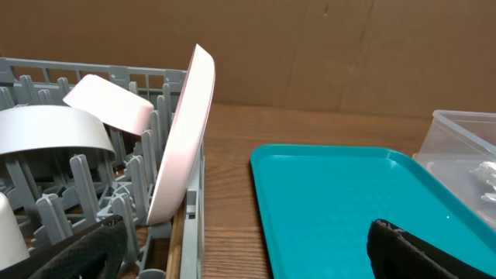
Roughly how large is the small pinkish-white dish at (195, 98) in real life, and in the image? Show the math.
Physical size ≈ 14.3 cm
Opposite edges: (162, 221), (208, 54)
Apparent size = √((208 - 162)² + (221 - 54)²) = 173 px
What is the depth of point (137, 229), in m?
0.276
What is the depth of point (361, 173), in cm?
42.0
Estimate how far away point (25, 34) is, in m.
0.506
